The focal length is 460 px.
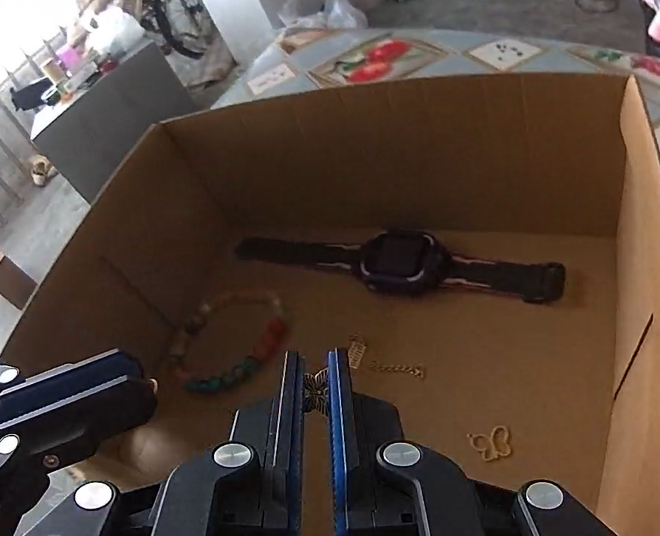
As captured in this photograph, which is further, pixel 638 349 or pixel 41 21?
pixel 41 21

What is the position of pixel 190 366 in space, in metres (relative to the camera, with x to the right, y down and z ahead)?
(-0.097, 0.069, 0.301)

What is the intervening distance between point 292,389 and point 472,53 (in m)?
0.431

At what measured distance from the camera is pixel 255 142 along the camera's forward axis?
289 mm

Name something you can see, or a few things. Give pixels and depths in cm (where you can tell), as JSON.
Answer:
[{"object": "open cardboard box", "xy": [647, 244], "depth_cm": 14.3}, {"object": "gold butterfly charm", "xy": [492, 441], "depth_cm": 20.1}, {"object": "black watch", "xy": [396, 263], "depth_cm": 27.2}, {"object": "coloured bead bracelet", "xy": [230, 340]}, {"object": "dark butterfly charm", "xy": [317, 390]}]

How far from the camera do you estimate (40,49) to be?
2.005 meters

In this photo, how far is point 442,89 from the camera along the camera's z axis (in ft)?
0.688

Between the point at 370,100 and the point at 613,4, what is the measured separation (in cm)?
171.5

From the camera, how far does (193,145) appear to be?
0.310m

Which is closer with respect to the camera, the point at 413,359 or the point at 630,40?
the point at 413,359

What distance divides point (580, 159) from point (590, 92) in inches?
1.64

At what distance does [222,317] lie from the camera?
0.317m

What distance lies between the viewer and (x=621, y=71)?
31.9 centimetres

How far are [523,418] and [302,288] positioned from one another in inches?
6.57

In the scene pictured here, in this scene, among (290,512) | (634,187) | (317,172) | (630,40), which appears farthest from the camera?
(630,40)

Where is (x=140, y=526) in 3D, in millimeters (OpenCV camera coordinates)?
(-32, 44, 64)

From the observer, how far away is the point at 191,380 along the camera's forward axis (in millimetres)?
293

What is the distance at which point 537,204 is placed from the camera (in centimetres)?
24.3
